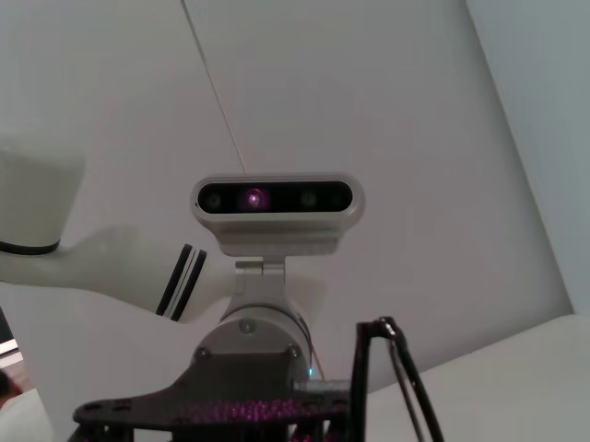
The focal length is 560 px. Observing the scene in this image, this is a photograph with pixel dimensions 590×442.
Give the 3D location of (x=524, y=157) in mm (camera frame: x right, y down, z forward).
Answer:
(301, -89, 759)

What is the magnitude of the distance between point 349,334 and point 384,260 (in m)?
0.114

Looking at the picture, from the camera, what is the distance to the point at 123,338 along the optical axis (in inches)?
29.57

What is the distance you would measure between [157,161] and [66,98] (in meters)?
0.136

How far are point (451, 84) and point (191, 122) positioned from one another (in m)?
0.348

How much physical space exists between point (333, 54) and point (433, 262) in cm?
31.1

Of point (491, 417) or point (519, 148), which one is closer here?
point (491, 417)

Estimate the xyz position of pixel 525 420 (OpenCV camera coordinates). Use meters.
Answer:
(0.213, 0.188, 0.535)

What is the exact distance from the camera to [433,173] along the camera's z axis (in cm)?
75.7

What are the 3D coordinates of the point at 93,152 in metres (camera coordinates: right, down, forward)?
(-0.267, -0.090, 0.723)

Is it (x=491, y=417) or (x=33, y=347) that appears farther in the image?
(x=33, y=347)

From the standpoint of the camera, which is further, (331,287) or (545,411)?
(331,287)

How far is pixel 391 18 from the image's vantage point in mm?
735

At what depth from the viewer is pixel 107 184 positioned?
729 mm

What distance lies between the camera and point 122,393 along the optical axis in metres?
0.757

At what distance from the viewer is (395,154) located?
75.1 centimetres

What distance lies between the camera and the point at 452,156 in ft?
2.484

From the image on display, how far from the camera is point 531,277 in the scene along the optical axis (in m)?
0.775

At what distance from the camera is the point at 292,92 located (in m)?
0.733

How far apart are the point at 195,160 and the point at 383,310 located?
326 millimetres

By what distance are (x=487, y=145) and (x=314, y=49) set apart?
26.5cm
